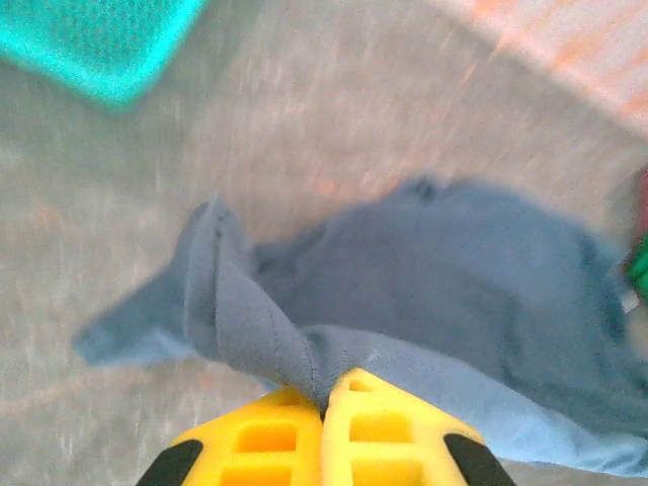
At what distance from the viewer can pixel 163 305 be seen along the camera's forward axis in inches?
12.59

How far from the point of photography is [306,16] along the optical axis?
1.421ft

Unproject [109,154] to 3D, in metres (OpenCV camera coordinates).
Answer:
(-0.178, -0.076, 0.336)

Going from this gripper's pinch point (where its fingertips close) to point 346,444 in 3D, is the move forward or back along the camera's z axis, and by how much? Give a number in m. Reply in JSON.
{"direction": "back", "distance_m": 0.032}

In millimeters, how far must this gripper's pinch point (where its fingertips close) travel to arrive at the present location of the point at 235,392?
266

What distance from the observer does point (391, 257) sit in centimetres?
39.7

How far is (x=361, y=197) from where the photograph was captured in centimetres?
41.2

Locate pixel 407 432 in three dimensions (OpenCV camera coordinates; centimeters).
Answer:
(1.5, 3.3, 6.8)

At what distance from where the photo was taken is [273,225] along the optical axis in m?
0.374

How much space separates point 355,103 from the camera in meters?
0.433

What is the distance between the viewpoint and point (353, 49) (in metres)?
0.447

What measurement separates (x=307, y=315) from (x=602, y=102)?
56.1 centimetres

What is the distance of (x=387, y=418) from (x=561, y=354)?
455 mm

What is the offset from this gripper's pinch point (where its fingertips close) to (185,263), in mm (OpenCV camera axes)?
(-114, -18, 244)

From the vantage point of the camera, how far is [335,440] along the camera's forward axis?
6.2 cm

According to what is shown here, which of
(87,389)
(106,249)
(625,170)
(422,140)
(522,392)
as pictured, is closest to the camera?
(87,389)

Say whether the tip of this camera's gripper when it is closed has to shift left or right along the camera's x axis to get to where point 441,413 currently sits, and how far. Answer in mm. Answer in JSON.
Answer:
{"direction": "right", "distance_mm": 21}

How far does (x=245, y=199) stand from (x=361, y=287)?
13.6 centimetres

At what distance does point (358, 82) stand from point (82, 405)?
40.0 cm

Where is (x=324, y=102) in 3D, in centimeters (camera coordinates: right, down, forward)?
(0.6, -14.9, 41.9)

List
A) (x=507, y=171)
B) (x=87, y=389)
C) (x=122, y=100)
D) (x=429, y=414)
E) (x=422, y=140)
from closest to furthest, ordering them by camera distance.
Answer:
1. (x=429, y=414)
2. (x=87, y=389)
3. (x=122, y=100)
4. (x=422, y=140)
5. (x=507, y=171)

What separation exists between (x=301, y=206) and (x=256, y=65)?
0.152 meters

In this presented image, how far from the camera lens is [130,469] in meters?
0.298

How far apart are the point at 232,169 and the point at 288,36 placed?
16.5 centimetres

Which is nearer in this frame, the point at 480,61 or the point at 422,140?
the point at 422,140

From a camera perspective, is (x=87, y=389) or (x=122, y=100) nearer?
(x=87, y=389)

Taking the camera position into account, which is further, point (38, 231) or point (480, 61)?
point (480, 61)
